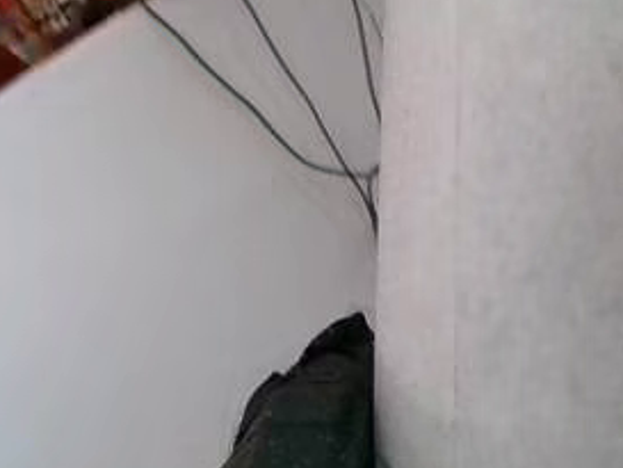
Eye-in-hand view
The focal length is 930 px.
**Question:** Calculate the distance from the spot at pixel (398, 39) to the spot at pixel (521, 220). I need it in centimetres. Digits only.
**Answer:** 2.1

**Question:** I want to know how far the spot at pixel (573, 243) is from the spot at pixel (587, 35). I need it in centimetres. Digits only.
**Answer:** 1.6

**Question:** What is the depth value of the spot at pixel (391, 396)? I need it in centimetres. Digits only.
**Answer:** 7.7

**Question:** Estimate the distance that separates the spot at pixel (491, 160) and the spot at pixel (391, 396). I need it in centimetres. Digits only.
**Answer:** 2.1

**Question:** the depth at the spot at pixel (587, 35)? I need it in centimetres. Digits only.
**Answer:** 7.0

